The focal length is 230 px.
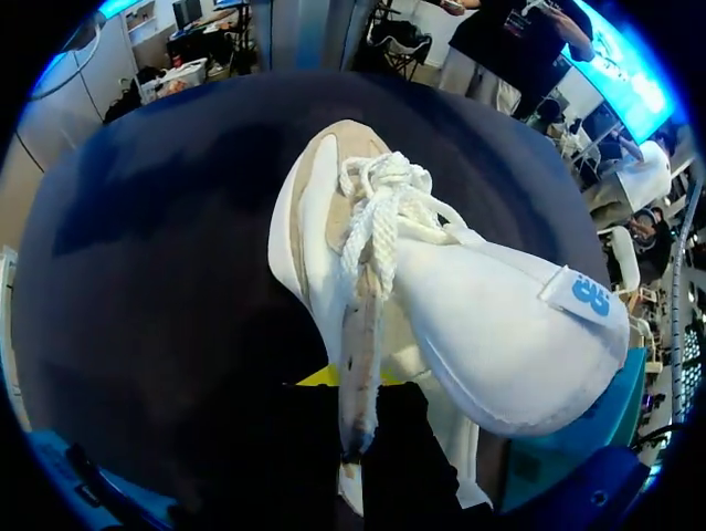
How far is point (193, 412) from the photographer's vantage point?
0.14m

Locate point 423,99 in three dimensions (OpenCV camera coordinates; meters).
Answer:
(0.135, -0.318, 0.349)

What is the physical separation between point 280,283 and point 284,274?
6.1 cm

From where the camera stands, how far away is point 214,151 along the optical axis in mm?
231

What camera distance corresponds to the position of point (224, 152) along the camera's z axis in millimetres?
233

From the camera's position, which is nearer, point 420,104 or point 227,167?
point 227,167

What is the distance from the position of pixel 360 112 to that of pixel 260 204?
211mm

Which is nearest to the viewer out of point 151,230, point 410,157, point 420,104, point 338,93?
point 151,230

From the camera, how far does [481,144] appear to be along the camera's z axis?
33.6cm

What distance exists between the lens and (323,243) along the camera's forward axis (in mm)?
112

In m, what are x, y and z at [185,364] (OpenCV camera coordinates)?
(-0.154, 0.089, 0.159)

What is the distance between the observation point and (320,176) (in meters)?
0.12

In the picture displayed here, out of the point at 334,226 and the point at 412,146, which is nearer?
the point at 334,226

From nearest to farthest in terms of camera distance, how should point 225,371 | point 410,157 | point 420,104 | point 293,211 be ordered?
point 293,211
point 225,371
point 410,157
point 420,104

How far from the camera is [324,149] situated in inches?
5.13

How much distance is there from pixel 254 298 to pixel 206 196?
0.13 m

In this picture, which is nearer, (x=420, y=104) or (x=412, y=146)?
(x=412, y=146)

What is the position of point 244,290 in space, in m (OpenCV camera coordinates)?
(-0.097, 0.022, 0.192)

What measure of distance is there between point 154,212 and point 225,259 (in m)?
0.12

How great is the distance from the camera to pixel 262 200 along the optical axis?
0.729 ft

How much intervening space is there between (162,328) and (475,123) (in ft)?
1.93

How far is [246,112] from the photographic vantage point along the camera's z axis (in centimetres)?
26.1

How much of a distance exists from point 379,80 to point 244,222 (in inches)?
14.85
